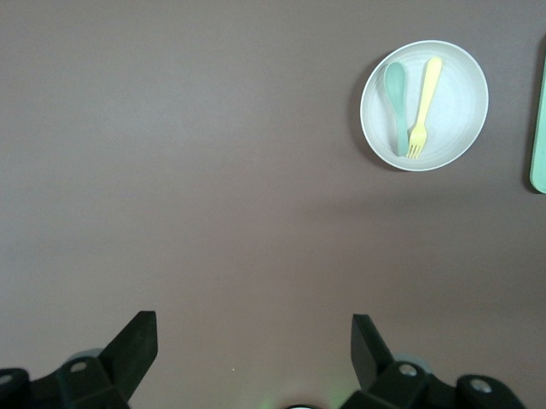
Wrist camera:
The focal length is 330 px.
the plate depth: 54.1 centimeters.
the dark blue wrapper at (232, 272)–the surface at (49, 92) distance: Not visible.
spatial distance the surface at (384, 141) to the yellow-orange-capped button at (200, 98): Not in the image.
